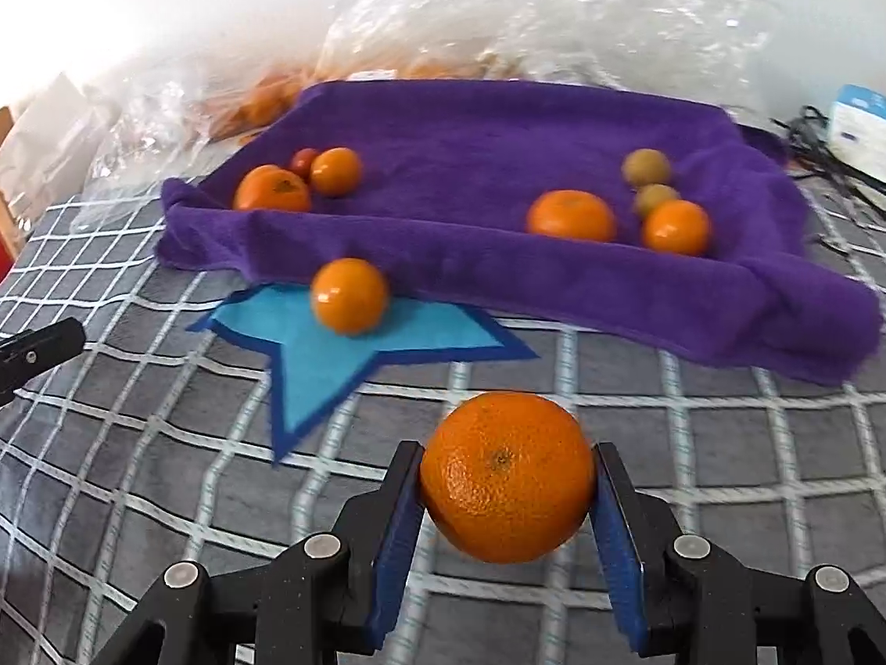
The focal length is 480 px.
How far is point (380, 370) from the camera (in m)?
0.195
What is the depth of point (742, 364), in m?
0.188
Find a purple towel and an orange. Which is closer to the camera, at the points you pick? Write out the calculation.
Purple towel: pixel (456, 158), depth: about 31.3 cm
Orange: pixel (507, 479), depth: about 9.8 cm
Comparison: 9.8 < 31.3
Answer: orange
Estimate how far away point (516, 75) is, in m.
0.359
